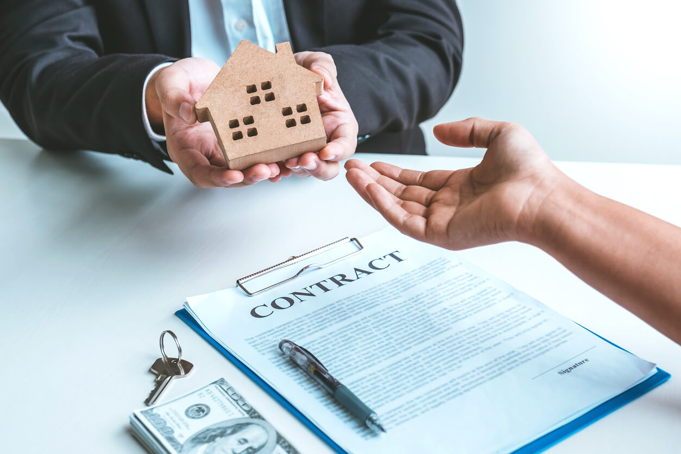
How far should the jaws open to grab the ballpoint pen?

0.5 in

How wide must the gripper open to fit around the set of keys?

1.3 in

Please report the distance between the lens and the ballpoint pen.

26.8 in

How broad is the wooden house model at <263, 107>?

4.8 in

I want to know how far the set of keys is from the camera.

28.5 in

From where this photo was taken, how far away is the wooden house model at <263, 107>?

32.4 in

